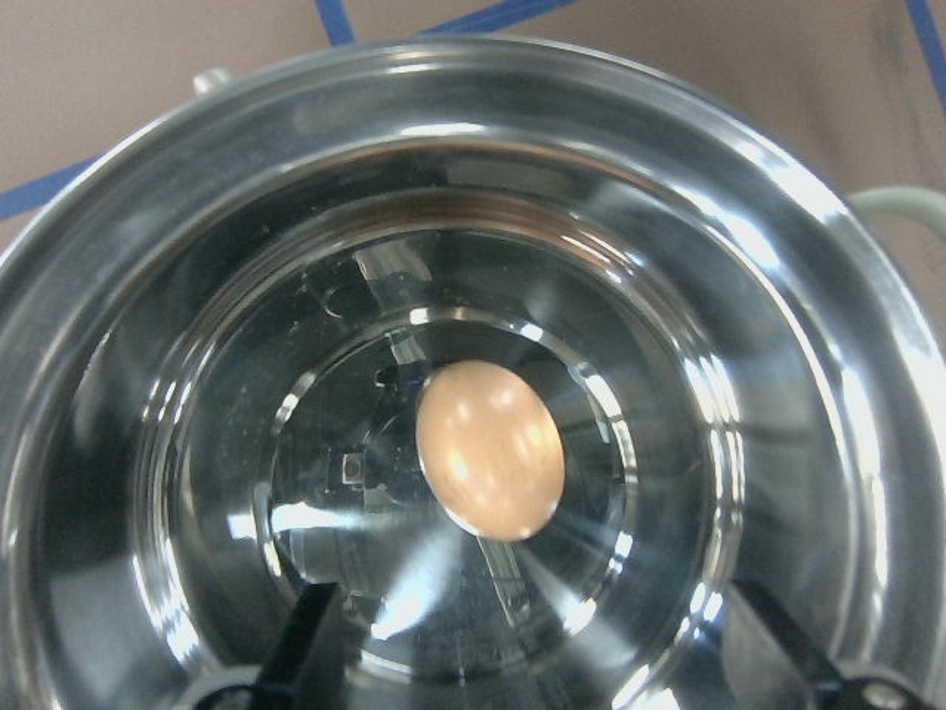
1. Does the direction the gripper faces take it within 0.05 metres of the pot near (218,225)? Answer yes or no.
no
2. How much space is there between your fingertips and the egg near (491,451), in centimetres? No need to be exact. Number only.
8
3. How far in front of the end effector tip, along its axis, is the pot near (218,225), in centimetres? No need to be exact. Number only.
1
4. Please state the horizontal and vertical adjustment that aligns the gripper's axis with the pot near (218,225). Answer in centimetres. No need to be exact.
7 to the left, 9 up
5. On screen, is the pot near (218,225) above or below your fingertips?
above
